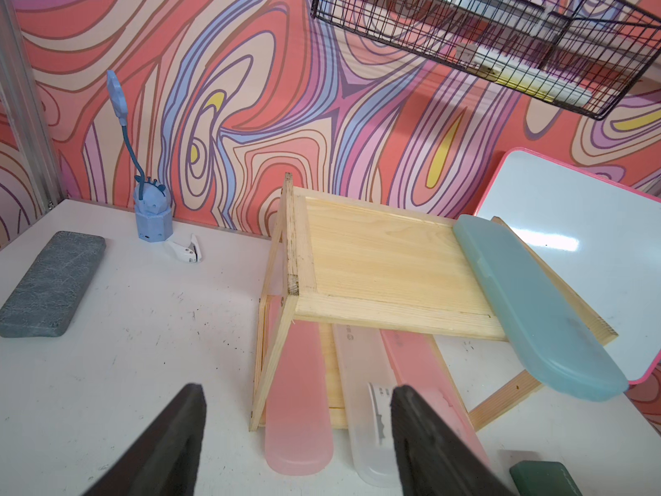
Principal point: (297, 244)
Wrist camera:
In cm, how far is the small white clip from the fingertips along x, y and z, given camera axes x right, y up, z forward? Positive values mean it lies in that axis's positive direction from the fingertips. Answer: (-20.0, 3.1, 39.4)
